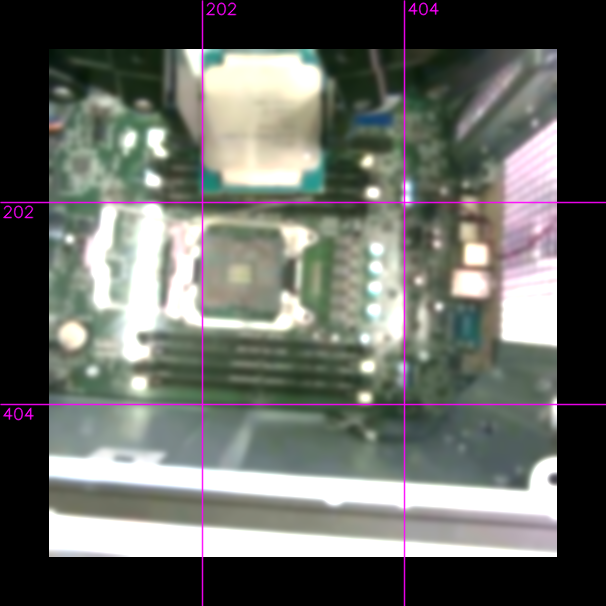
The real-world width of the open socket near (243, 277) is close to 0.091m.
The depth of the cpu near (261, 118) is 0.144m.
